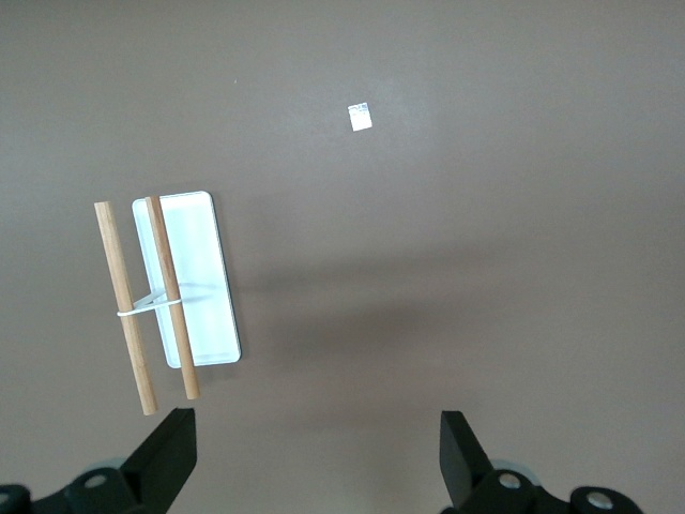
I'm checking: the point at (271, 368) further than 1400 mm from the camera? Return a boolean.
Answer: False
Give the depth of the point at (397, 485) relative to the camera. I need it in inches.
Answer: 24.6 in.
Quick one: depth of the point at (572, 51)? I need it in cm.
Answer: 50.3 cm.
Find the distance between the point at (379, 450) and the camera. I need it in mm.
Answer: 616 mm.
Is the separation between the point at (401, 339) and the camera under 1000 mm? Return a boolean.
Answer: True
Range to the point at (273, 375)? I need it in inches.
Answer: 23.6 in.
